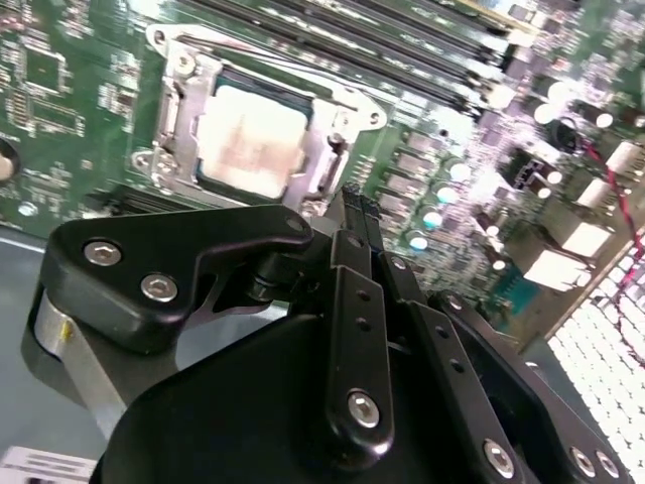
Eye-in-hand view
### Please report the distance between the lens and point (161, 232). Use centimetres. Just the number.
8.4

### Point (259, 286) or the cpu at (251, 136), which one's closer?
point (259, 286)

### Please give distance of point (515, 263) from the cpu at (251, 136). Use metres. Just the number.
0.139

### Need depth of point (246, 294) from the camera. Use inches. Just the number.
4.2

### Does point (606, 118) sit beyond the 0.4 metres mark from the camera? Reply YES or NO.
NO

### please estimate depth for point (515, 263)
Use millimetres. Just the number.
195

